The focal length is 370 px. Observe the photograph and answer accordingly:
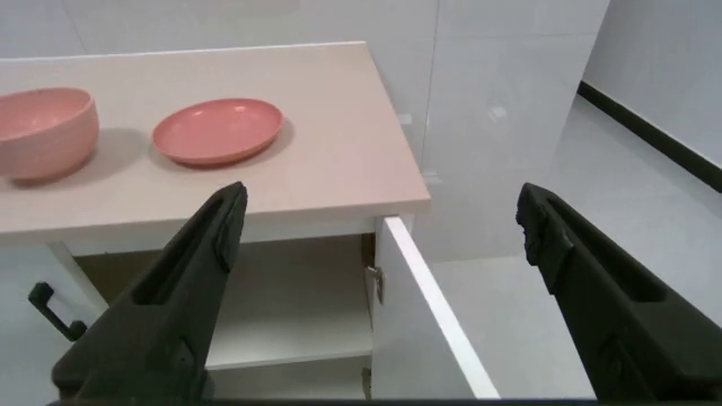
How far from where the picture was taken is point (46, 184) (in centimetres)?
42.5

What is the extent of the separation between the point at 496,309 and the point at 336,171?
0.905m

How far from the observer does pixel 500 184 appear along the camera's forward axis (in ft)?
3.916

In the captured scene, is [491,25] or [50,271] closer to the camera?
[50,271]

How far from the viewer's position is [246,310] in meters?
0.699

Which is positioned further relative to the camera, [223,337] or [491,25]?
[491,25]

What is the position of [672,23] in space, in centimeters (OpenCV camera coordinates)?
(135.4, -76.4, 154.6)

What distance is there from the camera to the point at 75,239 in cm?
37.1

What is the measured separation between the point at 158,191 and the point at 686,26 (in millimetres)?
2057

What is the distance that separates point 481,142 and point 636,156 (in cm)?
111.5

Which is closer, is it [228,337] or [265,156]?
[265,156]

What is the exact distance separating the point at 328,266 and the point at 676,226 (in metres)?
1.400

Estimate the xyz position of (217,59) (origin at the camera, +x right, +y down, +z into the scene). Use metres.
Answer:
(-0.289, -0.295, 0.757)

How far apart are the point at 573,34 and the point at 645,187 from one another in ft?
3.307

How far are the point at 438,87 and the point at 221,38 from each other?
53.2cm

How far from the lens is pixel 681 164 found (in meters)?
1.625

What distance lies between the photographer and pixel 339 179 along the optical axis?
16.23 inches

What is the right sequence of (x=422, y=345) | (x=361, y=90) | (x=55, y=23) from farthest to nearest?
1. (x=55, y=23)
2. (x=361, y=90)
3. (x=422, y=345)

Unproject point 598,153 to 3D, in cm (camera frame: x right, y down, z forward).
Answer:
(113.4, -22.4, 170.2)

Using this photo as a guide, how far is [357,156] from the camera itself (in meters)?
0.448

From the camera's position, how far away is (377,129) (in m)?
0.498

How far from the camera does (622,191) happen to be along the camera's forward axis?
151.3 cm

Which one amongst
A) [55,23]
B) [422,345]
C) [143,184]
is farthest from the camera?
[55,23]
